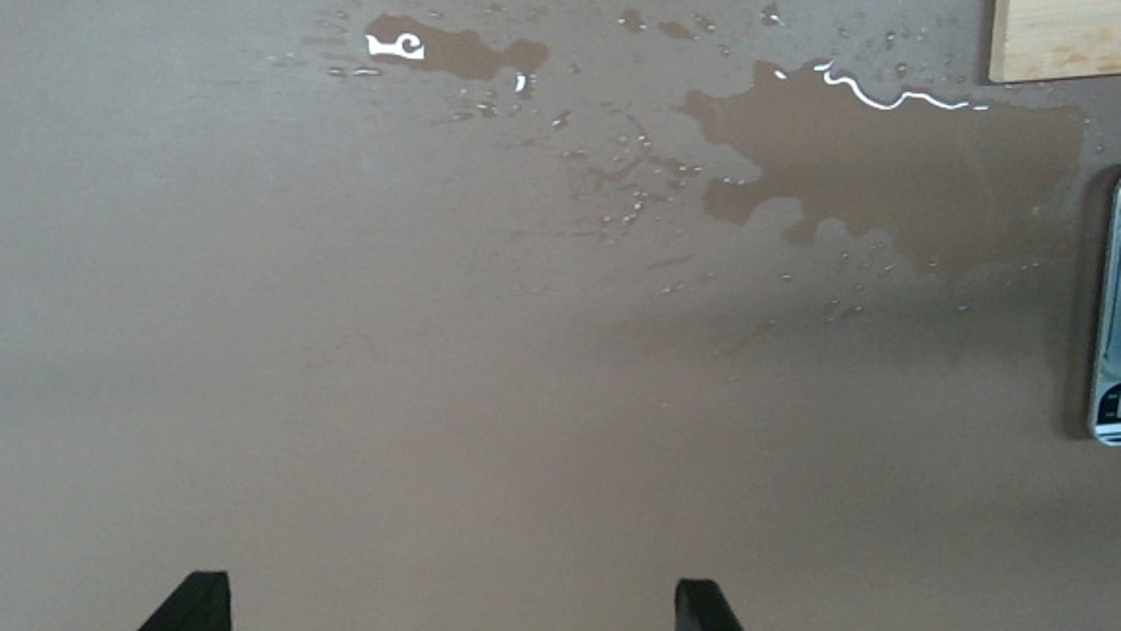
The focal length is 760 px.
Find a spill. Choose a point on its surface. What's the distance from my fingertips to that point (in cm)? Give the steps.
Where the fingertips would meet: pixel (454, 620), depth ≈ 16.4 cm
Spill: pixel (954, 178), depth ≈ 51.7 cm
Forward = object depth − fingertip depth = 51.7 − 16.4 = 35.3 cm
Right of the fingertips ≈ 32.1 cm
Down from the fingertips ≈ -16.9 cm
Total distance = √(forward² + right² + down²) = √(35.3² + 32.1² + (-16.9)²) = 50.6 cm
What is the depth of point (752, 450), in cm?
57.8
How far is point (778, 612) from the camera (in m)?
0.618
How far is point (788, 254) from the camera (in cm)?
53.5
